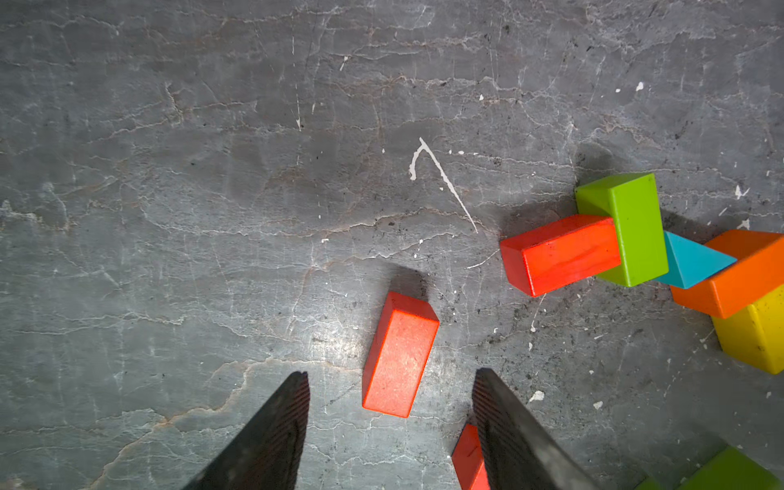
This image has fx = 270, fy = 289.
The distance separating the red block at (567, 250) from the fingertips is 130 millimeters.
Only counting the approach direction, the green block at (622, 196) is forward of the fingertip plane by 91 millimeters.
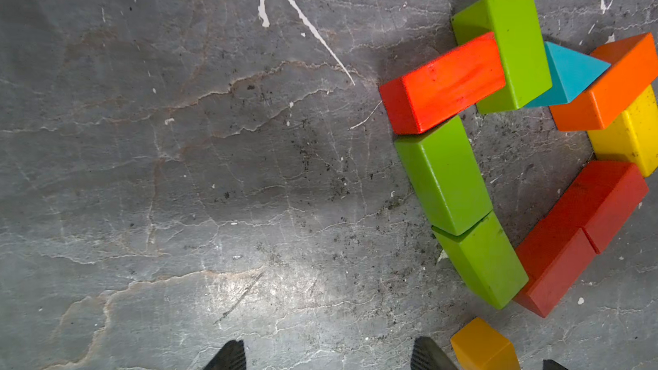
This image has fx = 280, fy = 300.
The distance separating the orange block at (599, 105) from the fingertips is 220 millimeters.
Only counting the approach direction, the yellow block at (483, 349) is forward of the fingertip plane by 69 millimeters.
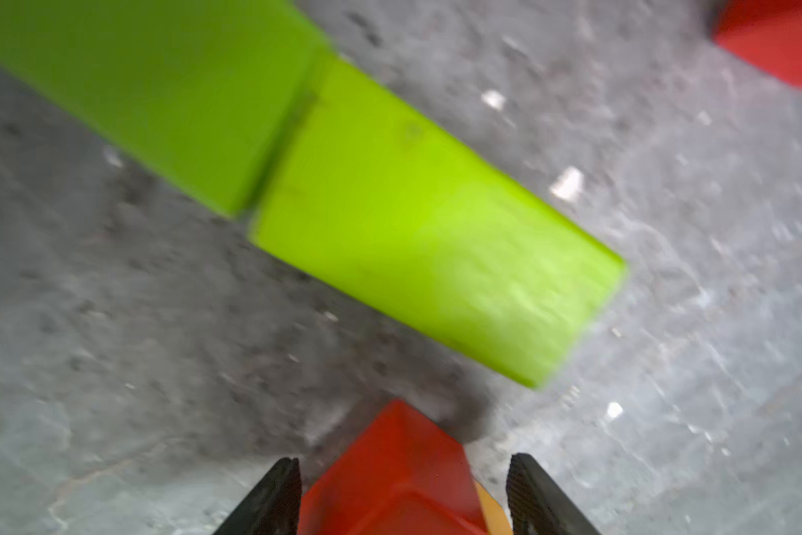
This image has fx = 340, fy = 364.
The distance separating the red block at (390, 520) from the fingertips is 20 millimeters.
